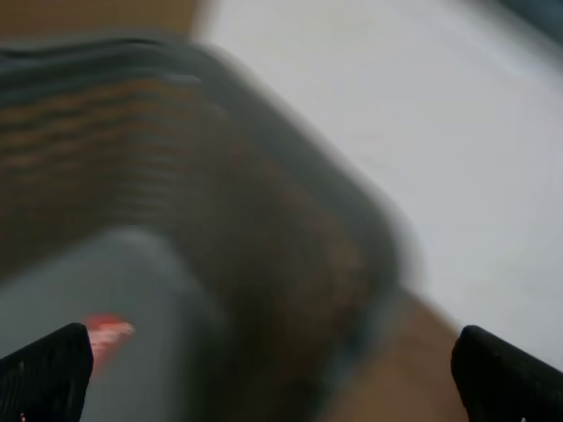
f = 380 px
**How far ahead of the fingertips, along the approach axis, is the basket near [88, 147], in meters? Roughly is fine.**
Approx. 0.26 m.

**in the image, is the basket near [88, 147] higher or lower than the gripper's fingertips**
Higher.

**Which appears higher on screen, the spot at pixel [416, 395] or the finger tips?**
The finger tips.

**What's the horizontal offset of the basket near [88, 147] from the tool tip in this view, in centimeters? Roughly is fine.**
16 cm left.

